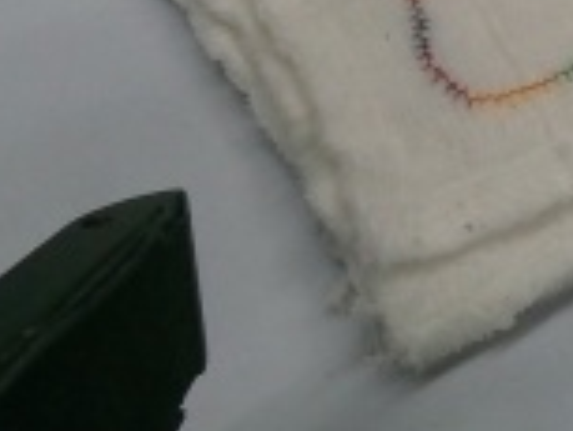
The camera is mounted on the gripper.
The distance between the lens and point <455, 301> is 0.138 m.
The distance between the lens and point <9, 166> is 0.165 m.
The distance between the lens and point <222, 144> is 0.165 m.
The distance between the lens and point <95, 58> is 0.178 m.
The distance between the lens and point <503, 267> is 0.139 m.
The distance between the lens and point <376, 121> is 0.150 m.
